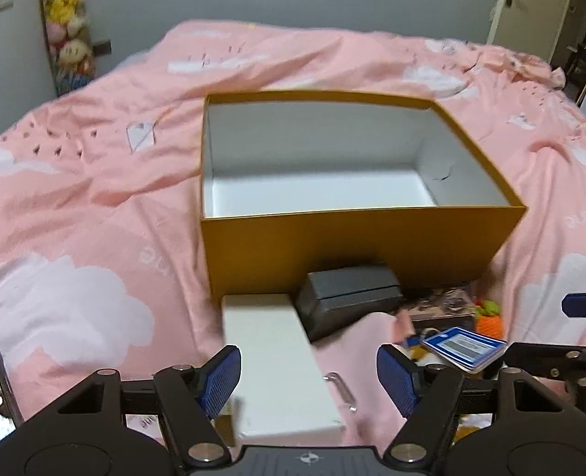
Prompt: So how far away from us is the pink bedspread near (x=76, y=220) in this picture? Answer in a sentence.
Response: The depth of the pink bedspread near (x=76, y=220) is 28.3 centimetres.

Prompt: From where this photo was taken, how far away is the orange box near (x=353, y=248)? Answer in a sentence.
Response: The orange box near (x=353, y=248) is at a depth of 26.8 centimetres.

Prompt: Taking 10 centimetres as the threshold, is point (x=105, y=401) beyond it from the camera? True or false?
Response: False

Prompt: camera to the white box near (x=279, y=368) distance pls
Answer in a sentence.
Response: The distance between the lens and the white box near (x=279, y=368) is 20.8 centimetres.

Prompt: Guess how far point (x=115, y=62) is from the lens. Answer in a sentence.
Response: The camera is separated from point (x=115, y=62) by 170.0 centimetres.

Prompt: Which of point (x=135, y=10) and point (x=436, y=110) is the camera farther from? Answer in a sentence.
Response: Between point (x=135, y=10) and point (x=436, y=110), the greater distance from the camera belongs to point (x=135, y=10).

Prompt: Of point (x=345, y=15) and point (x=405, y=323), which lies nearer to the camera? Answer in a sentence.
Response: Of point (x=345, y=15) and point (x=405, y=323), nearest the camera position is point (x=405, y=323).

